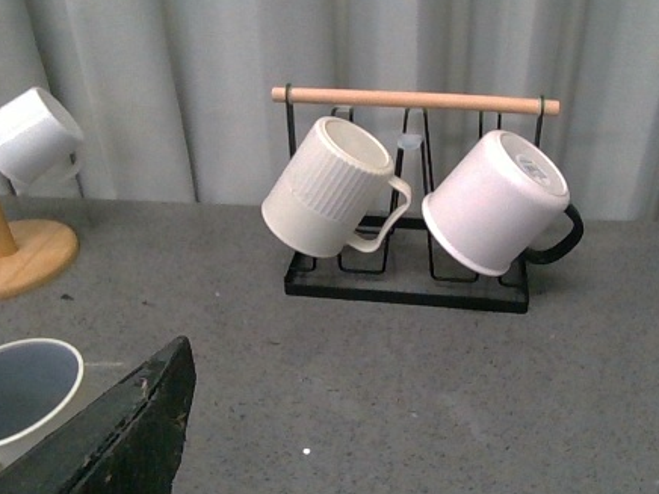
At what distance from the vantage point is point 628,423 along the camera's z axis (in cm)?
42.5

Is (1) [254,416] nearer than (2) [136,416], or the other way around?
(2) [136,416]

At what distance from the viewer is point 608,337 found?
501 millimetres

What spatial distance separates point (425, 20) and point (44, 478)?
1.897 feet

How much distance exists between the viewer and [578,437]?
0.419 m

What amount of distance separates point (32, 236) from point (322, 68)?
355mm

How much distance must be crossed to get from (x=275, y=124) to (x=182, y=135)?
0.528 ft

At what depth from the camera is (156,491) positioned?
0.089m

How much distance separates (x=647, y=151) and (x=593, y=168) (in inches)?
2.42

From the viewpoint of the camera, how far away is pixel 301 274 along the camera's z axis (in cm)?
59.2

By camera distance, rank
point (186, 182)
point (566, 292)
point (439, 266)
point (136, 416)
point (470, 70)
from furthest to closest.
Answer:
point (186, 182) > point (470, 70) > point (439, 266) > point (566, 292) > point (136, 416)

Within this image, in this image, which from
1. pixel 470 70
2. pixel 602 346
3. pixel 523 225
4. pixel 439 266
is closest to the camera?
pixel 523 225

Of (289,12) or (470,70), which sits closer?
(289,12)

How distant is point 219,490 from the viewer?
1.328 feet

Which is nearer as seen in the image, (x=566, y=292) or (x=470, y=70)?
(x=566, y=292)

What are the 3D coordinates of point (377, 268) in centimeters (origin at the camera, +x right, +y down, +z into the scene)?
(4.8, 2.0, 59.4)

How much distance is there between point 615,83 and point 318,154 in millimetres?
346

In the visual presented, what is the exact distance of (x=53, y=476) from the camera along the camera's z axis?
0.071m

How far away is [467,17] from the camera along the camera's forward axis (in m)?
0.607

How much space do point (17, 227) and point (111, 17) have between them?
252 millimetres

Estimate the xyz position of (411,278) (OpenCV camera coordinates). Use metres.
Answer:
(0.080, 0.030, 0.579)

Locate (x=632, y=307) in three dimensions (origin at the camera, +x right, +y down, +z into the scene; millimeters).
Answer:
(279, 56, 534)

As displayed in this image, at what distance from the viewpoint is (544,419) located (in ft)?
1.423
